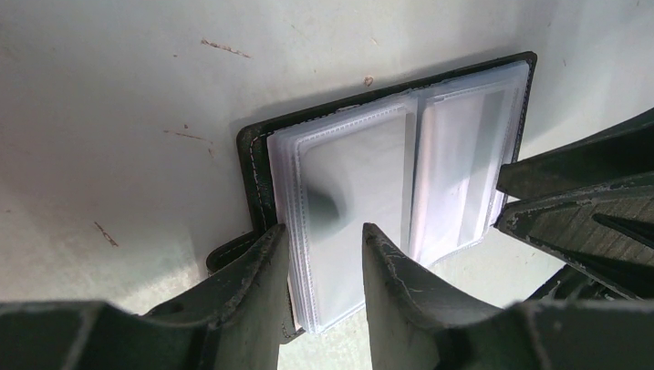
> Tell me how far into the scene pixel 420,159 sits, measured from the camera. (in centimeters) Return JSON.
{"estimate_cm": 16.8}
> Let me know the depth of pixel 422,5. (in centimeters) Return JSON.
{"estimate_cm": 15.2}
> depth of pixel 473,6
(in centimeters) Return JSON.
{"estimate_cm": 16.7}
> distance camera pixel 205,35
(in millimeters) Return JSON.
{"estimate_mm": 112}
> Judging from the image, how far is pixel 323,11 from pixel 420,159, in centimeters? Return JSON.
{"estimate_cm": 7.3}
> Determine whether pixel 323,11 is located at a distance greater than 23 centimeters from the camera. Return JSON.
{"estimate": false}
